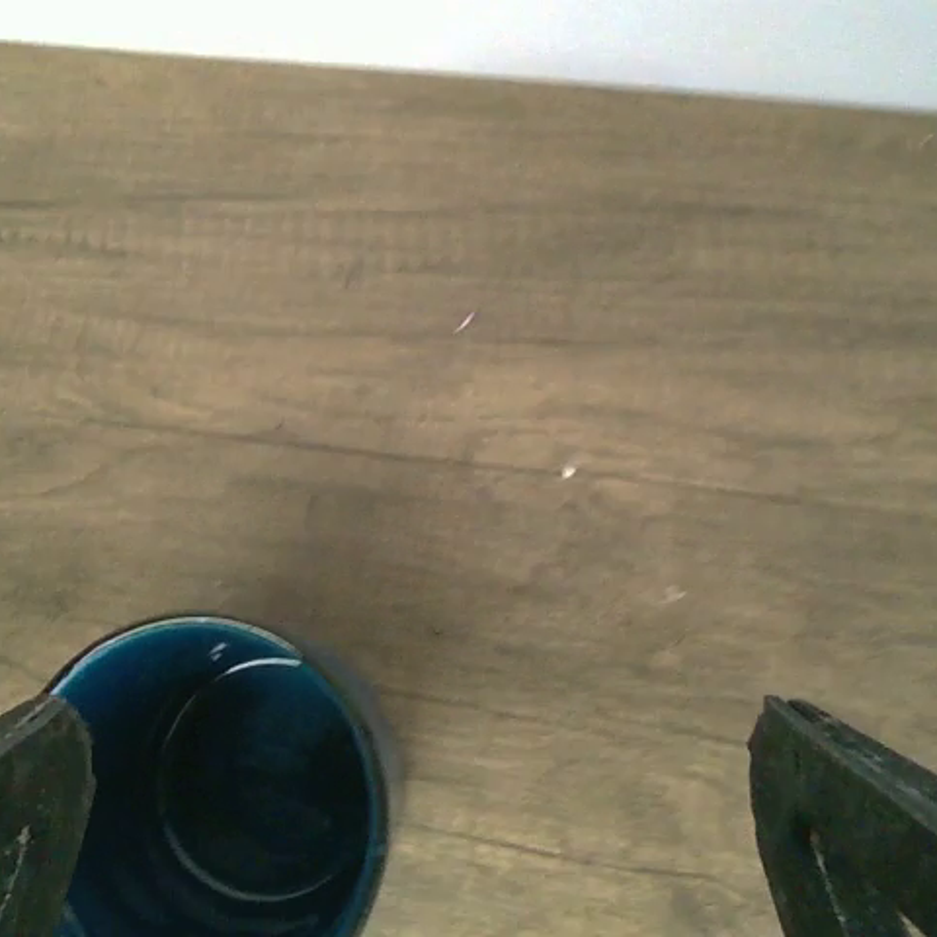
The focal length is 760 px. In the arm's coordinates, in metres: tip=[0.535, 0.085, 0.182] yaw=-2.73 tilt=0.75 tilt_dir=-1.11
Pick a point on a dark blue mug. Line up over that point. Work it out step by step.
Dark blue mug: at (244, 762)
Going straight down, the gripper lands at: (440, 726)
Offset right in the image ≈ -0.064 m
Offset up in the image ≈ -0.011 m
Image right, in the arm's axes = (cos(yaw), sin(yaw)) = (cos(-2.73), sin(-2.73)) = (-0.916, -0.400)
Image up, in the arm's axes = (-sin(yaw), cos(yaw)) = (0.400, -0.916)
Move = offset right × image right + offset up × image up = -0.064 × (-0.916, -0.400) + (-0.011) × (0.400, -0.916) = (0.054, 0.036) m
Target = tip + move = (0.535, 0.085) + (0.054, 0.036) = (0.589, 0.121) m
Length of the move = √(0.054² + 0.036²) = 0.065 m
Lined up to begin with (within 0.02 m)? 0.065 ≥ 0.02, so no
